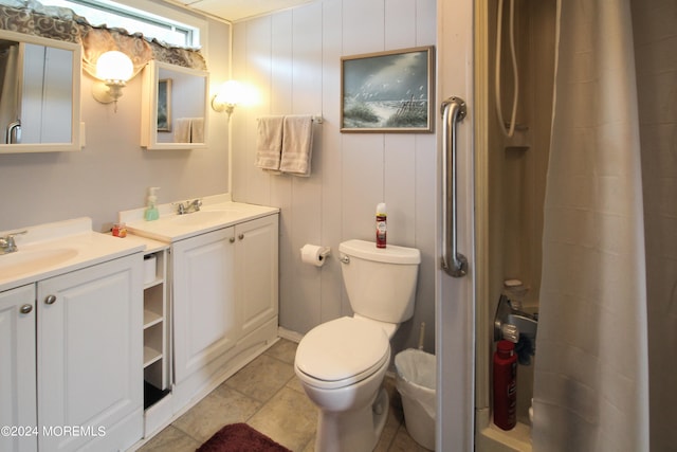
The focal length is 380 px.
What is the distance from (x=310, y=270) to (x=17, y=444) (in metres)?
1.55

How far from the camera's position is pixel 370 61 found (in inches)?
81.4

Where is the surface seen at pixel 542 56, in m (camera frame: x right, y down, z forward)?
(0.80, -0.66, 1.49)

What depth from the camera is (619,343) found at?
0.81 metres

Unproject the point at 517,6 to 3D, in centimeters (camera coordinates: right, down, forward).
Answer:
(66, -80, 140)

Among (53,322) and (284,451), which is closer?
(53,322)

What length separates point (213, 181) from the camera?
2.60 m

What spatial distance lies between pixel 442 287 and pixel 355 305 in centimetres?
100

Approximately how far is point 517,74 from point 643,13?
1.69 feet

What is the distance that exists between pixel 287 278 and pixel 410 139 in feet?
4.03

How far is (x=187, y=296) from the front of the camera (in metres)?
1.92

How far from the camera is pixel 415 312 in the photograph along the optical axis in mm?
2092

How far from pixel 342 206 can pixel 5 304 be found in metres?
1.56

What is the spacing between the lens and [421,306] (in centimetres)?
208

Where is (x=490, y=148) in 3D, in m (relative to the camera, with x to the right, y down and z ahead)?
(0.44, -0.23, 1.12)

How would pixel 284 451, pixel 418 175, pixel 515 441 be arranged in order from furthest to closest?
pixel 418 175, pixel 284 451, pixel 515 441

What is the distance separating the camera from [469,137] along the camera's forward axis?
1.03 metres

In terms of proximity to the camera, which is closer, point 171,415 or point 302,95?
point 171,415

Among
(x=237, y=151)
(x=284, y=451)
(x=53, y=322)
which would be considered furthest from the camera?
(x=237, y=151)

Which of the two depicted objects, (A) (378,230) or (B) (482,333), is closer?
(B) (482,333)

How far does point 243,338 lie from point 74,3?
1.97m

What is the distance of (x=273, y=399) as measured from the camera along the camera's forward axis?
6.62 feet

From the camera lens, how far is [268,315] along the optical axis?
251cm
